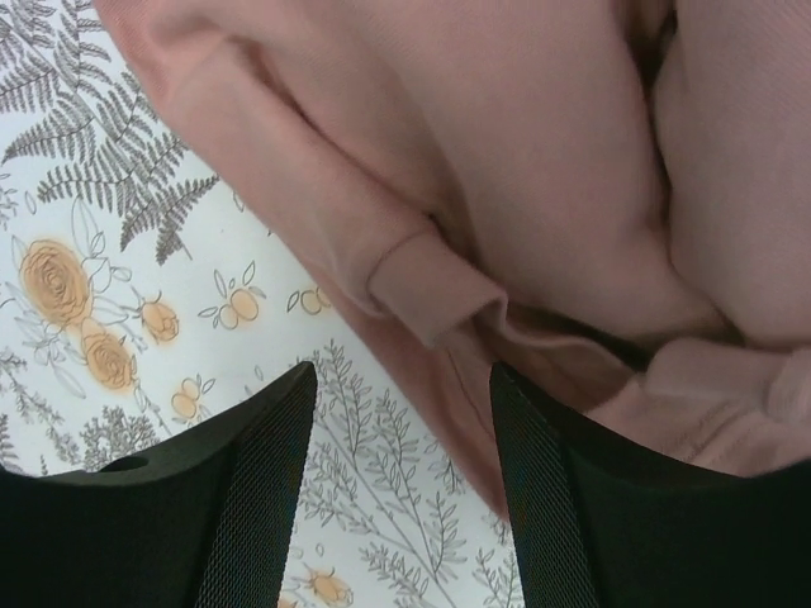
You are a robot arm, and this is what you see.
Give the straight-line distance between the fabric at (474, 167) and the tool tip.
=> My estimate: 73 mm.
